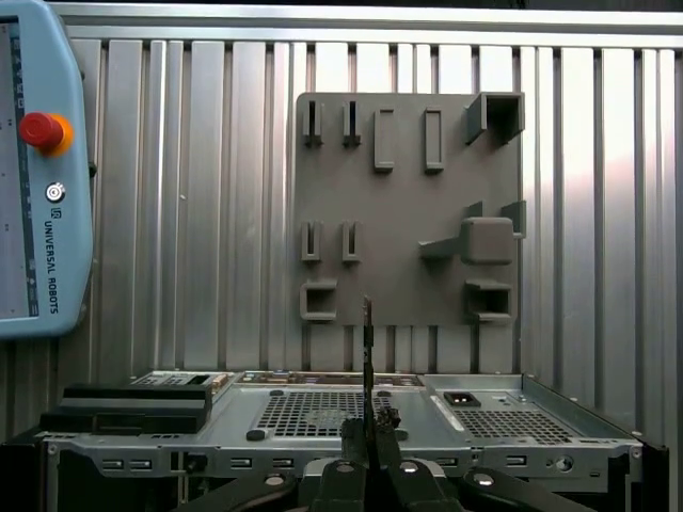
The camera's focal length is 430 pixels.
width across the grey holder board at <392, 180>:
202 mm
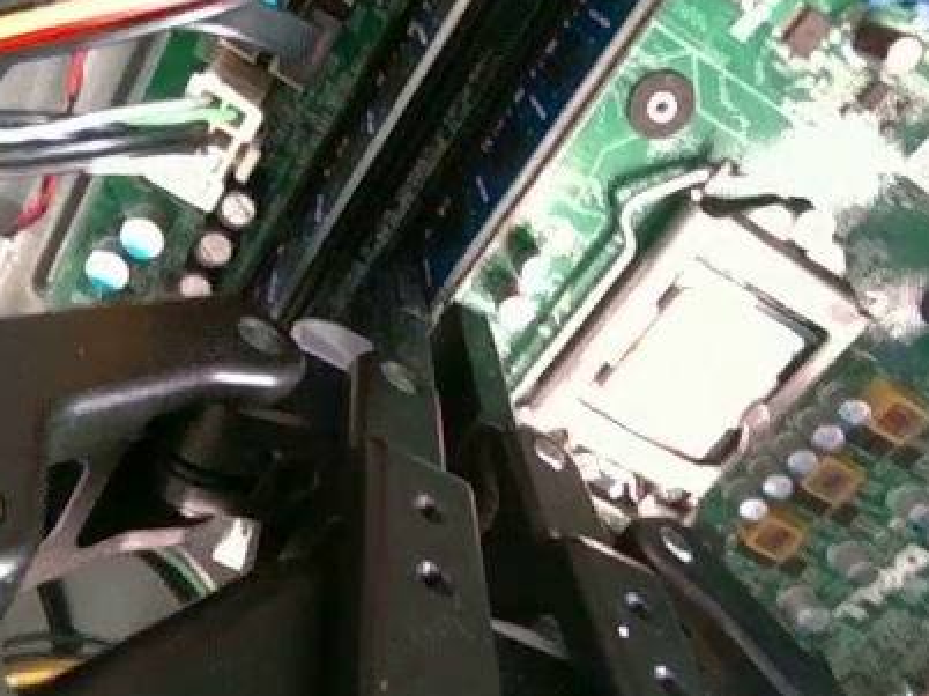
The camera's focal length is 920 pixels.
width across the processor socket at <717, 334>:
55 mm
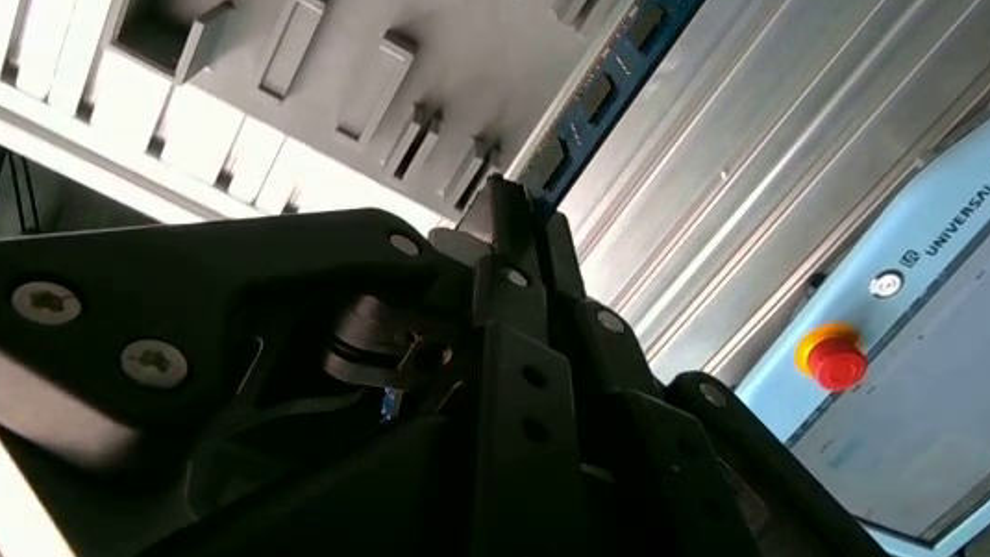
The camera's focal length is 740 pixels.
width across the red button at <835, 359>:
30 mm
